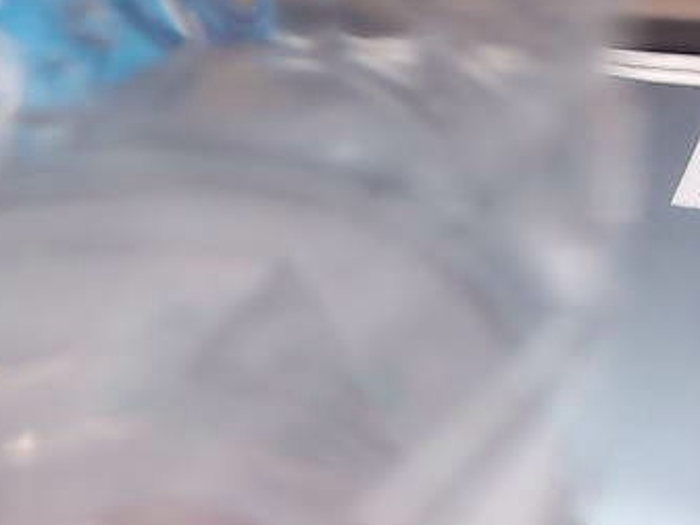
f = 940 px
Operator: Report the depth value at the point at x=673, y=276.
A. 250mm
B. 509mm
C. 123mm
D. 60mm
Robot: A
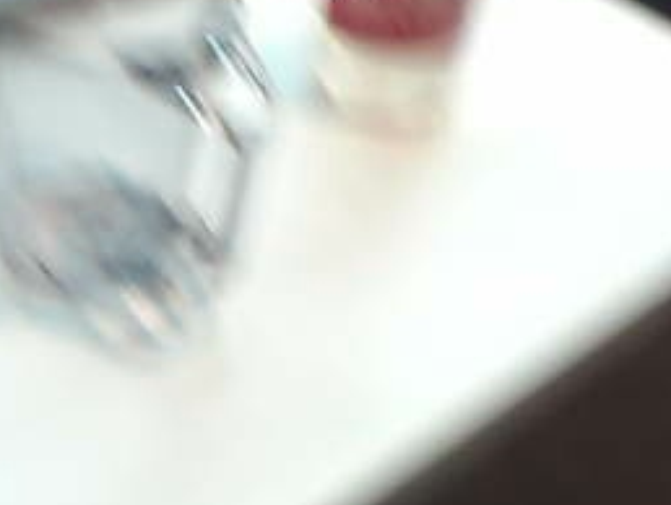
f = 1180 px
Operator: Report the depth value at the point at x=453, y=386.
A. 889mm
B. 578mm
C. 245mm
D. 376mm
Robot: D
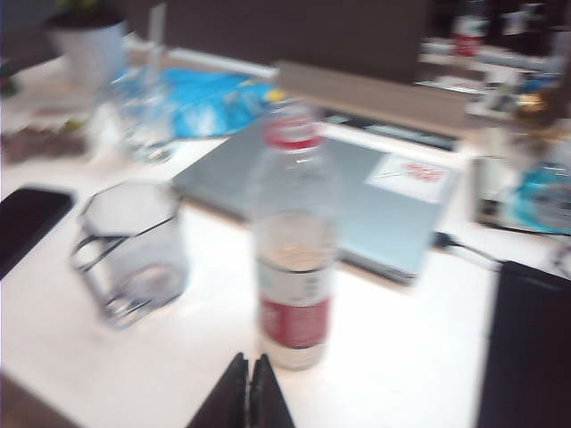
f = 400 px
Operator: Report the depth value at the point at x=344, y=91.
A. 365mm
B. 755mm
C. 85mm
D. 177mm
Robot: B
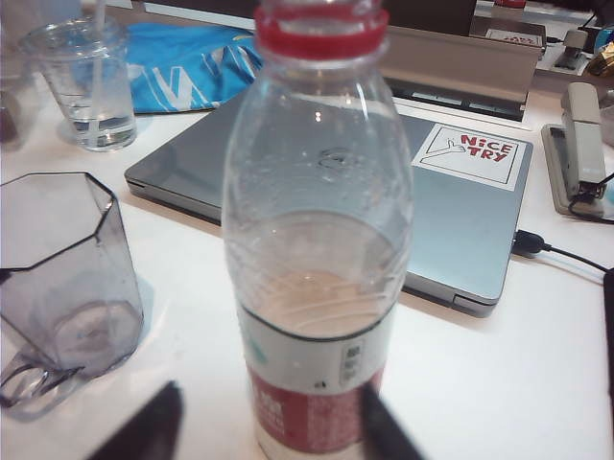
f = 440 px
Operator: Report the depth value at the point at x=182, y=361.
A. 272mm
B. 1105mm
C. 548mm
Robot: A
